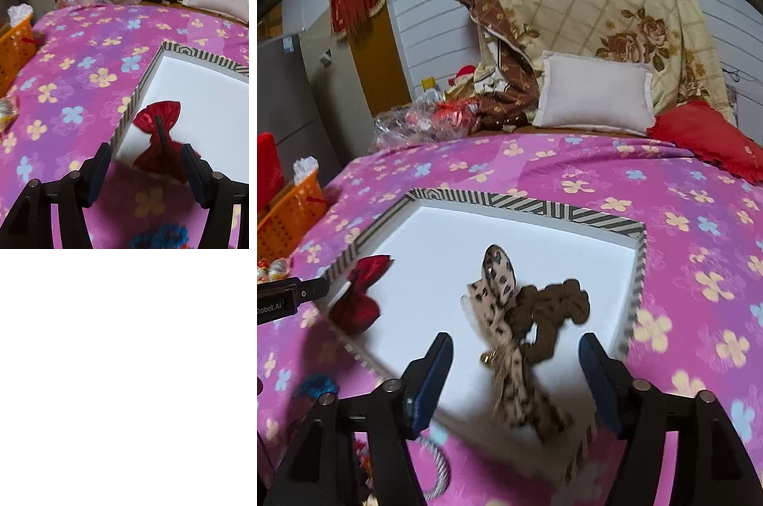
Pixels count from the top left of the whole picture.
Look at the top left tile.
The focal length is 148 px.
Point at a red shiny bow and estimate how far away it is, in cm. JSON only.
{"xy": [159, 136], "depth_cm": 17.1}
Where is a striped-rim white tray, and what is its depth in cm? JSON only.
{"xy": [218, 62], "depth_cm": 24.3}
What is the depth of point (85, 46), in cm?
31.5
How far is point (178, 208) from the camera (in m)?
0.142
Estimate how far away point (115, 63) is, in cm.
25.9
